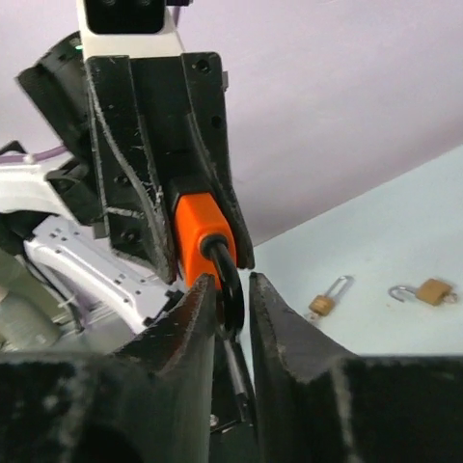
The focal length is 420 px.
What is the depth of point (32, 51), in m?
0.634
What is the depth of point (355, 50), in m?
0.729
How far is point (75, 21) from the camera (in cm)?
62.0
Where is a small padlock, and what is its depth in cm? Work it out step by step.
Position in the image: (433, 293)
Edges: (388, 292), (452, 292)
Span in pixels = 452 - 388 = 64 px
Real span: about 8.4 cm
Distance from the camera = focal length * real span / span in pixels = 420 * 8.4 / 64 = 55.1 cm
